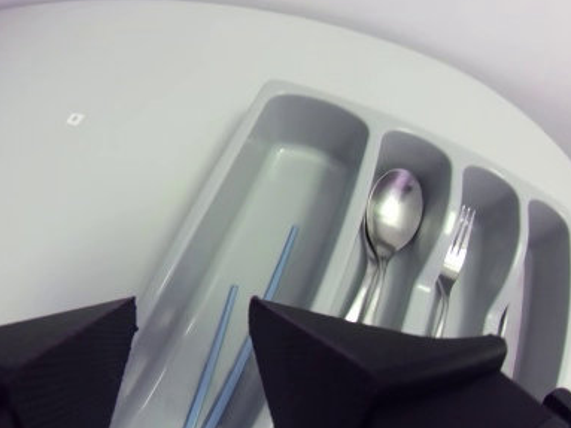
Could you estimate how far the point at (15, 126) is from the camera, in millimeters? 283
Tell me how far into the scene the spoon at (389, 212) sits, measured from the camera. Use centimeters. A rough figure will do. 23
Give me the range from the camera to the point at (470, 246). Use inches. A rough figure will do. 10
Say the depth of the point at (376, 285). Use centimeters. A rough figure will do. 23
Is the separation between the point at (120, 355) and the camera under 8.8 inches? yes
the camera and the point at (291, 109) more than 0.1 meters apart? yes
